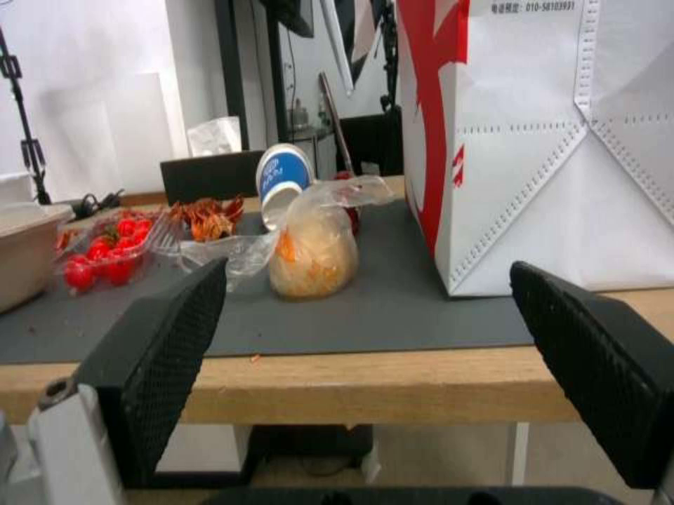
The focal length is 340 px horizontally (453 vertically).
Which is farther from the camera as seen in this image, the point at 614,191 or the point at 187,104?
the point at 187,104

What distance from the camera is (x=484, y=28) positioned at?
0.724 ft

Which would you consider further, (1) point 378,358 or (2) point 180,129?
(2) point 180,129

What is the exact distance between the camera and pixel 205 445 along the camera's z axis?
1111 millimetres

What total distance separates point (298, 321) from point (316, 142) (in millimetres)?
1752

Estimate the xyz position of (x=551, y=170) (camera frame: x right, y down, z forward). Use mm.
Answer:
(147, -42, 234)

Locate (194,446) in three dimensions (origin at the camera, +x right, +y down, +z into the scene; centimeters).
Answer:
(-47.4, 48.1, 111.7)

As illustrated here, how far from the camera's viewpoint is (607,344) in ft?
0.261

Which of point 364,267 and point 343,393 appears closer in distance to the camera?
point 343,393

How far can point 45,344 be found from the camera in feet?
0.910

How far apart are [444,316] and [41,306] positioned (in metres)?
0.396

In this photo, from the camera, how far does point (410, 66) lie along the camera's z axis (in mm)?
338

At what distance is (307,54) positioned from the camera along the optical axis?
102.29 inches

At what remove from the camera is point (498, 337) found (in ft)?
0.696

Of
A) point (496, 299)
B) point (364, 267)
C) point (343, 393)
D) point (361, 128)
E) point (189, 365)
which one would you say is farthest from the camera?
point (361, 128)

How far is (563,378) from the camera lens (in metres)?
0.095

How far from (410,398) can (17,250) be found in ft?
1.295

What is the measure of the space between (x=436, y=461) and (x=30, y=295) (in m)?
1.137

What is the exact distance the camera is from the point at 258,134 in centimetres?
123.4

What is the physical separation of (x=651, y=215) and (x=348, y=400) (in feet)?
0.737

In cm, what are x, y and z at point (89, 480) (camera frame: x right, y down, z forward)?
(-4.5, 3.1, 6.2)

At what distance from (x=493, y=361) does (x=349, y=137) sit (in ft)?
8.570

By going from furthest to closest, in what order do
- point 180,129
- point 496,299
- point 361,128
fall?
point 361,128 > point 180,129 > point 496,299
